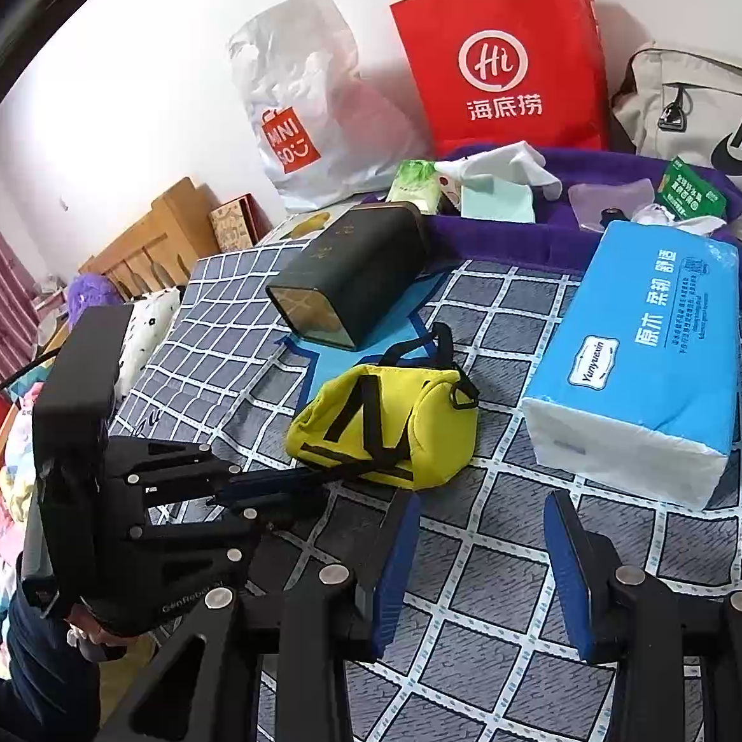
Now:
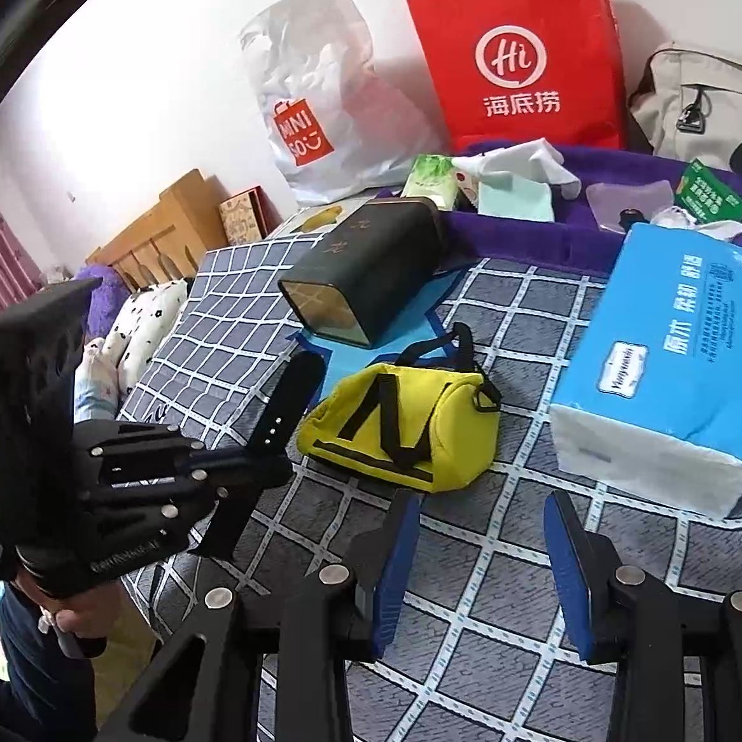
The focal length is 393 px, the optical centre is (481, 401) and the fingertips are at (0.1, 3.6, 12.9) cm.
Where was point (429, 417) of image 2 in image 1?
[408, 416]
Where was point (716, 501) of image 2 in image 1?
[693, 492]
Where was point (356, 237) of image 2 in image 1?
[341, 242]
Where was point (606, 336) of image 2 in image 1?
[578, 331]
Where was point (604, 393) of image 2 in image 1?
[575, 386]
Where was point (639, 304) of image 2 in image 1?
[612, 299]
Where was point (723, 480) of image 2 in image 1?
[695, 470]
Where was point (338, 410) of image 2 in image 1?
[323, 413]
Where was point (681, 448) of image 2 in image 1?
[653, 438]
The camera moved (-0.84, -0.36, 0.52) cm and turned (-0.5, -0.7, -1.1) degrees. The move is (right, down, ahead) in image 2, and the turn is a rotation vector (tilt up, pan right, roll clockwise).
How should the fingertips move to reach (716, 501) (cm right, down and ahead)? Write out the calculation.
Match in image 1: (693, 492)
Lens distortion: too large to triangulate
Depth by eye ≈ 14.5 cm
Right of the camera ≈ 10.2 cm
Down from the camera ≈ 4.4 cm
Offset = (right, down, depth) - fingertips = (10.2, 4.4, 14.5) - (0.1, 3.6, 12.9) = (10.1, 0.8, 1.6) cm
Between the fingers? no
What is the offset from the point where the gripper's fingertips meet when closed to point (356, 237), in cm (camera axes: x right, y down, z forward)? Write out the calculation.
Match in image 1: (341, 242)
Lens distortion: too large to triangulate
Depth by eye ≈ 26.6 cm
Right of the camera ≈ -9.4 cm
Down from the camera ≈ -12.3 cm
Offset = (right, down, depth) - fingertips = (-9.4, -12.3, 26.6) - (0.1, 3.6, 12.9) = (-9.5, -15.9, 13.7) cm
Between the fingers? no
